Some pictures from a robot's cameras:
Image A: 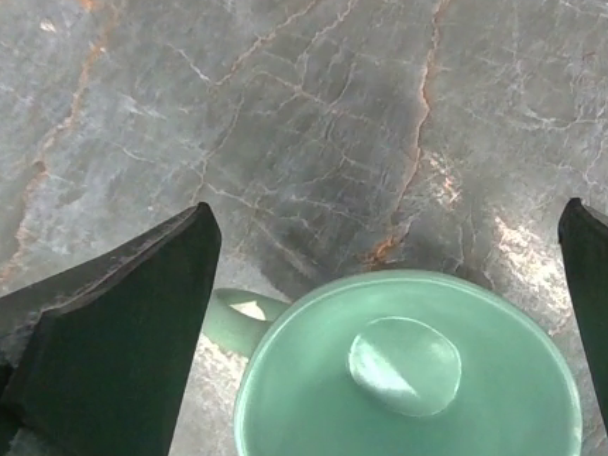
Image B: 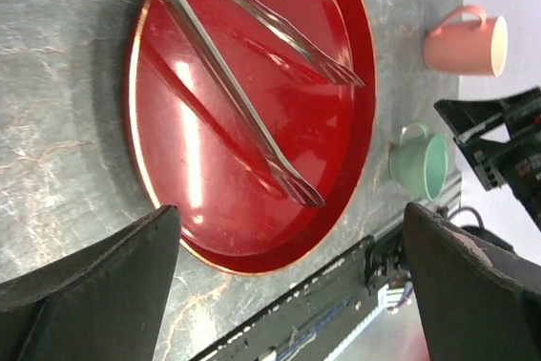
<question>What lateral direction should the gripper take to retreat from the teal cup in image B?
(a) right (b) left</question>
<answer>b</answer>
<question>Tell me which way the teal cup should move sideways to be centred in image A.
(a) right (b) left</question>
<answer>b</answer>
